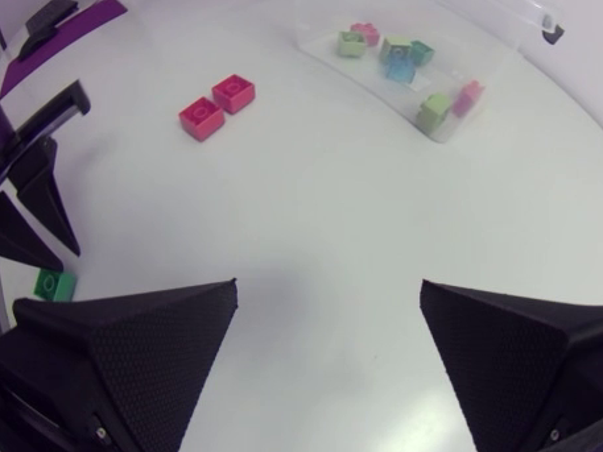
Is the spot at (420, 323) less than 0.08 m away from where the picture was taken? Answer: No.
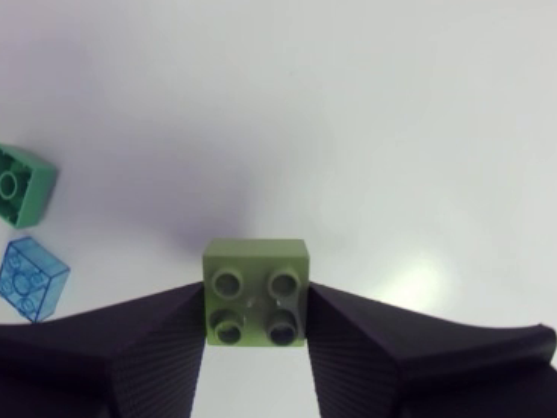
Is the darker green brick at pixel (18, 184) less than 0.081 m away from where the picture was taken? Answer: No.
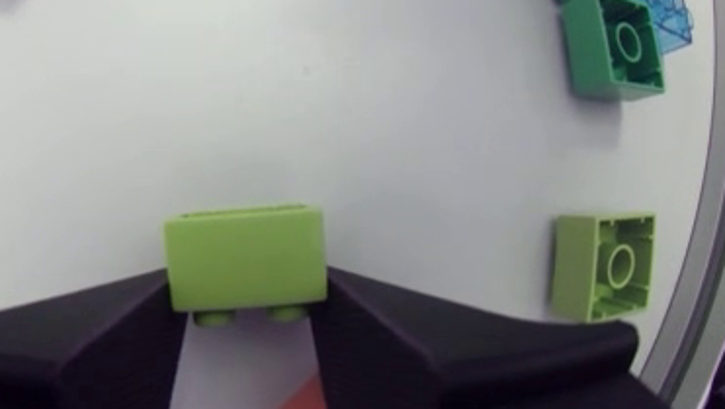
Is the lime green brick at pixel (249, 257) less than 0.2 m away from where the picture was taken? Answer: Yes.
